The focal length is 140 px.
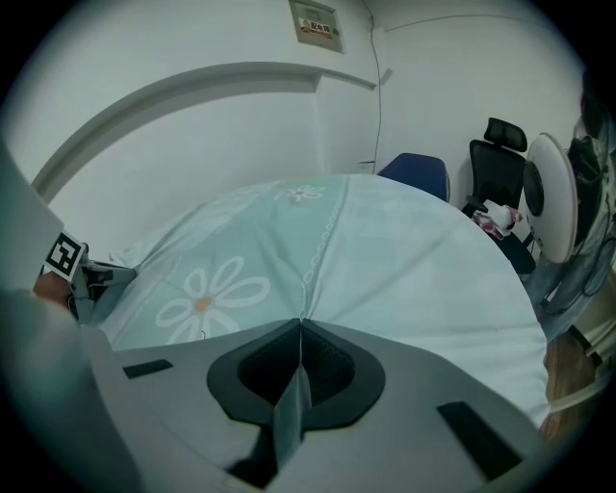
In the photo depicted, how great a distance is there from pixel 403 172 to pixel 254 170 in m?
0.900

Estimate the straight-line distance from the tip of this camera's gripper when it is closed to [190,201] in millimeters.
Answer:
1021

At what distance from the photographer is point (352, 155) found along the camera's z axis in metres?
1.141

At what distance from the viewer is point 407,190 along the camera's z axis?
31.6cm

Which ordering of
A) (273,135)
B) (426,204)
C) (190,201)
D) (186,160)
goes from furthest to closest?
(273,135) → (190,201) → (186,160) → (426,204)

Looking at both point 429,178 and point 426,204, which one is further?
point 429,178

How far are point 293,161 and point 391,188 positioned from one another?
0.886 metres

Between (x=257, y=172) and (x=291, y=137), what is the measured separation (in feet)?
1.183

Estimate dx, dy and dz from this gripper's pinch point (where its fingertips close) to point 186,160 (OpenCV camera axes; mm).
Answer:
(-694, -559, 520)

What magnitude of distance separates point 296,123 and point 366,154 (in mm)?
702

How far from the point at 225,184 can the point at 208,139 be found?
301 millimetres

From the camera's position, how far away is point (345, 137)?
1026 millimetres

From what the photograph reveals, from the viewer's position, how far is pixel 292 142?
91.5 centimetres

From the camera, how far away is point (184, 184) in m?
0.680

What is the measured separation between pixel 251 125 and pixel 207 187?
48.2cm

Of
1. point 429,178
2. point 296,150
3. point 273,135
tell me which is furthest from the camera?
point 296,150

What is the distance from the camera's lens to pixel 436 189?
0.480 meters

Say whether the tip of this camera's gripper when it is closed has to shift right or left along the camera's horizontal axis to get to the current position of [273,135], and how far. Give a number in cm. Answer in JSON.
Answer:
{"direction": "left", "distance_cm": 21.4}

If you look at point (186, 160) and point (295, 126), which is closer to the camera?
point (186, 160)

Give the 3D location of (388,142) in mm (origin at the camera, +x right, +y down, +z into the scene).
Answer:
(742, -951, 1042)

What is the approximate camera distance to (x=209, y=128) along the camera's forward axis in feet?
2.002

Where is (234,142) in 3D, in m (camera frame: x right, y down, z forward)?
(-0.445, -0.644, 0.730)

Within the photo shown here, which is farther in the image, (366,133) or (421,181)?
(366,133)

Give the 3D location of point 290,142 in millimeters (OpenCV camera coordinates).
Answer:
(-117, -749, 911)

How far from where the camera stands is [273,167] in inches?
37.10

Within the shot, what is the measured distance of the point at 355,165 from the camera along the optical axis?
1.202 meters
